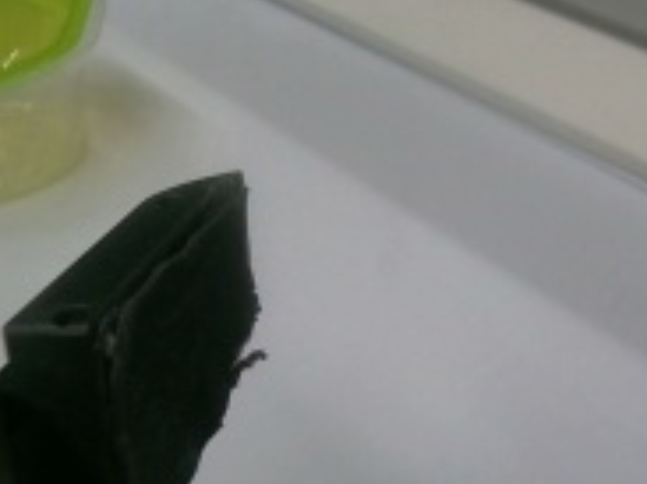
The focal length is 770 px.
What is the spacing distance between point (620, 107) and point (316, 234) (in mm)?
152

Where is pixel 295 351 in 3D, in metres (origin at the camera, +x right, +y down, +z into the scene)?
(-0.008, 0.036, 0.264)

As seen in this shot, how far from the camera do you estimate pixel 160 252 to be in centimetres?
7.9

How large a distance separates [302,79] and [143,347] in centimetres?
32.5

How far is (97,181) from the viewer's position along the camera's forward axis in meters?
0.337

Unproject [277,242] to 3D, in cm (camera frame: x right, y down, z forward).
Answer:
(-1.6, 0.0, 30.3)

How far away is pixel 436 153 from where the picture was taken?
337mm

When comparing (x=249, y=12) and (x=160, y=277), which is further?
(x=249, y=12)

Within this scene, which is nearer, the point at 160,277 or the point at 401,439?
the point at 160,277

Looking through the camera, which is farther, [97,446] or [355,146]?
[355,146]

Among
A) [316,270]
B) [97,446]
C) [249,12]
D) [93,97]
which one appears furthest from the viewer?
[249,12]

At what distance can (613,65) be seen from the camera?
1.173ft

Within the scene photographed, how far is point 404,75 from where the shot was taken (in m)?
0.382

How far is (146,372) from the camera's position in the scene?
0.074 meters

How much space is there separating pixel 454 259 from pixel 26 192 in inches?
6.86

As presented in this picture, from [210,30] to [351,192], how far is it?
0.159 metres

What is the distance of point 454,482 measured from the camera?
0.225 m

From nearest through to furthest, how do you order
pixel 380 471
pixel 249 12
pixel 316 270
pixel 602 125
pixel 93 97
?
pixel 380 471
pixel 316 270
pixel 602 125
pixel 93 97
pixel 249 12

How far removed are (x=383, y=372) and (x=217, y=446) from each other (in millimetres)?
55

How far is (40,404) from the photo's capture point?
0.071 m

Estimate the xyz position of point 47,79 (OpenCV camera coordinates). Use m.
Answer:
(-0.100, -0.061, 0.302)

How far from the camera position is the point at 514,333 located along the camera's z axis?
0.261m

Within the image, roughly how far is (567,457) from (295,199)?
0.151 m
